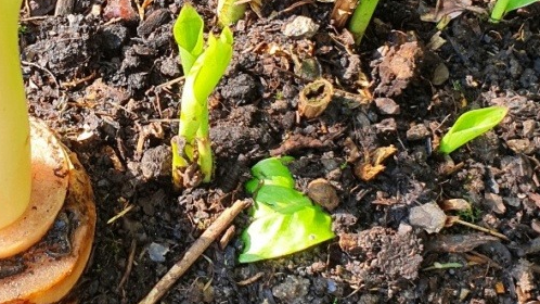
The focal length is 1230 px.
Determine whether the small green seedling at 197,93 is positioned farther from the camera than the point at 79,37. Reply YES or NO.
NO.
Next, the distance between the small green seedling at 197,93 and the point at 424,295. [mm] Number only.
165
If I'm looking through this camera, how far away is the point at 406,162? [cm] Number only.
66.9
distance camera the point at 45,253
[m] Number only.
0.593
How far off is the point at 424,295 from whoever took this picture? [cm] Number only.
63.1
